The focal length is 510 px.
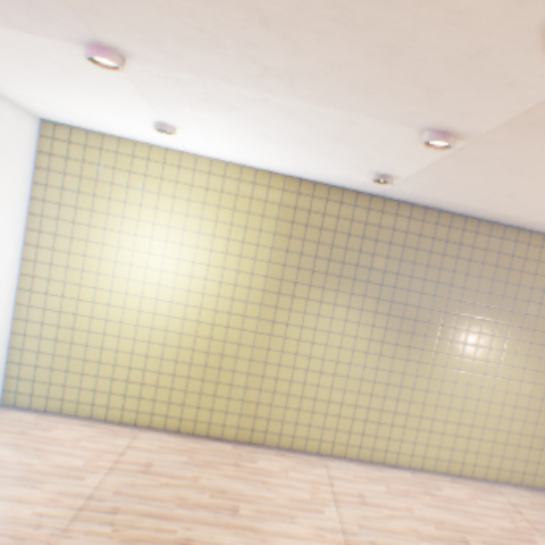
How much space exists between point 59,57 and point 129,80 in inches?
22.0

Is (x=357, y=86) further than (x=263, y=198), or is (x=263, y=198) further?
(x=263, y=198)

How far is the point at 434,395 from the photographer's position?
326 inches

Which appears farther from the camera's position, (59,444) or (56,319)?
(56,319)

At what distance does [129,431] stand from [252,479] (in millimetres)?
2235

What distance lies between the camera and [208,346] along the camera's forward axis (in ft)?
27.1

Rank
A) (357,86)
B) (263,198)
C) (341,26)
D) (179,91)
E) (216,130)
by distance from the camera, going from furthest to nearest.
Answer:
(263,198) → (216,130) → (179,91) → (357,86) → (341,26)

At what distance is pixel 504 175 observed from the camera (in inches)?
199

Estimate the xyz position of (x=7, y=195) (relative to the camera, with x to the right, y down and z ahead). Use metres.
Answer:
(-3.56, -1.00, 7.52)

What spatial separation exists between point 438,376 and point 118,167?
611 centimetres

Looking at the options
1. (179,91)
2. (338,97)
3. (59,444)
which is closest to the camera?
(338,97)

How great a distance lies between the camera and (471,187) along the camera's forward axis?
6013mm

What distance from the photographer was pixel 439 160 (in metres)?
5.12

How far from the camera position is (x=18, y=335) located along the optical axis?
8.26m

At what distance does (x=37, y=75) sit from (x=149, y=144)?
105 inches

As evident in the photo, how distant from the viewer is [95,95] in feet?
19.1

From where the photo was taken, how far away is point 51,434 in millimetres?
7447

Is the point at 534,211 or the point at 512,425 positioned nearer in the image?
the point at 534,211

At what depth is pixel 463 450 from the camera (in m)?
8.30

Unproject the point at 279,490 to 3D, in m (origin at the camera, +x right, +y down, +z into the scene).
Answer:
(0.12, 3.01, 6.75)

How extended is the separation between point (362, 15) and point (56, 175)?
662 centimetres

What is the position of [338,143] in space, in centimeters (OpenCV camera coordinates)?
(72, -132, 539)

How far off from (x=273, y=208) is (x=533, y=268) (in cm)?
448
